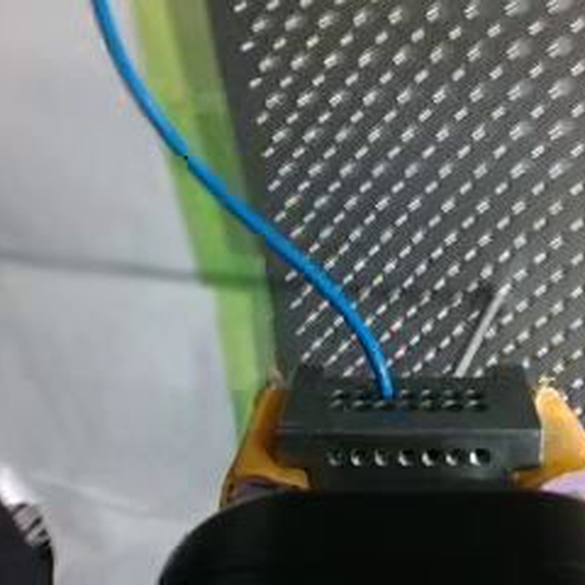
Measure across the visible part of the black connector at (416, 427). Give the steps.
True size ≈ 3.9 cm
Opposite edges: (279, 427), (539, 427)
Apparent size = 539 - 279 = 260 px
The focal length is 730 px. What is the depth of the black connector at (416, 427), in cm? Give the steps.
Depth = focal length · true size / apparent size = 730 · 3.9 / 260 = 10.9 cm
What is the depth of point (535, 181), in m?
0.391
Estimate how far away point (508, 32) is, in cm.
36.2
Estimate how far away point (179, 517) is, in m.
0.635
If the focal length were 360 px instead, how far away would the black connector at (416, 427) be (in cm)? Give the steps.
Depth = focal length · true size / apparent size = 360 · 3.9 / 260 = 5.4 cm
